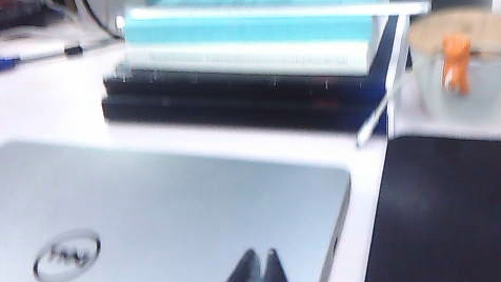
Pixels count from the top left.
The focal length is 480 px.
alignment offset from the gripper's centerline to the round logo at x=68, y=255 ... Left 5.8in, down 7.0in
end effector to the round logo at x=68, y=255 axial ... 5.3in
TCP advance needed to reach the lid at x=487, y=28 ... 12.4in
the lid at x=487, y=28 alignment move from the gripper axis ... Right 6.2in, down 4.1in
